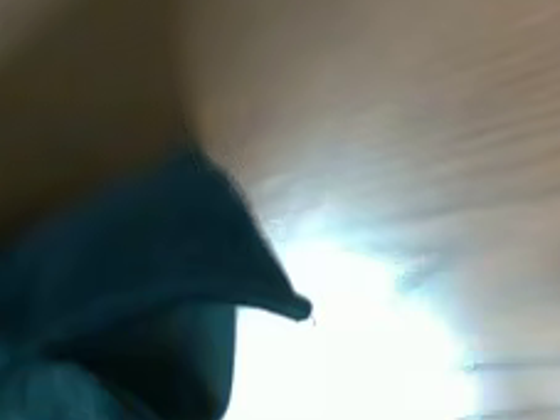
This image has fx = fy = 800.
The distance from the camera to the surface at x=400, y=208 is 332 mm.
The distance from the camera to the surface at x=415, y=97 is 321 mm.
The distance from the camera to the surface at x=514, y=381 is 342 mm.
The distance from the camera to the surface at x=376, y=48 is 319 mm.
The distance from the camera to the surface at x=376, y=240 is 336 mm.
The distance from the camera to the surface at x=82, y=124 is 339 mm.
